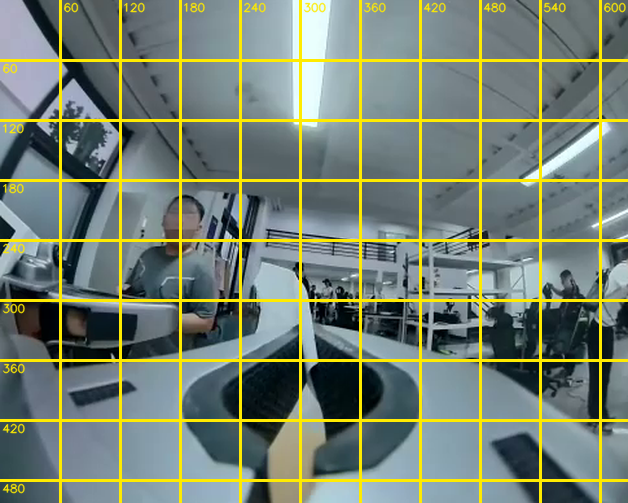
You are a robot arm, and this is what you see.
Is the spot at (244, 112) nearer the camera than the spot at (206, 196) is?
Yes
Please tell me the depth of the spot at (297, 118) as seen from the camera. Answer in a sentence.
The scene depth at the spot at (297, 118) is 1.24 m.
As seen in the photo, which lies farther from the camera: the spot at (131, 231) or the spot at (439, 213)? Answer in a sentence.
Between the spot at (439, 213) and the spot at (131, 231), the one that lies farther from the camera is the spot at (439, 213).
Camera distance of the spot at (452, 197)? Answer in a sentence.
In this image, the depth of the spot at (452, 197) is roughly 2.34 m.
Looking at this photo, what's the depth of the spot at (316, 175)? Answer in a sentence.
The spot at (316, 175) lies at roughly 2.53 m from the camera.
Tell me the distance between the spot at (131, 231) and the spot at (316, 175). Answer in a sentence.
The distance from the spot at (131, 231) to the spot at (316, 175) is 2.18 m.
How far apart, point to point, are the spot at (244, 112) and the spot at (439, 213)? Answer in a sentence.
The estimated distance from the spot at (439, 213) to the spot at (244, 112) is 3.05 m.
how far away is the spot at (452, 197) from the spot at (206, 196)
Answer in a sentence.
The real-world distance between the spot at (206, 196) and the spot at (452, 197) is approximately 3.77 m.
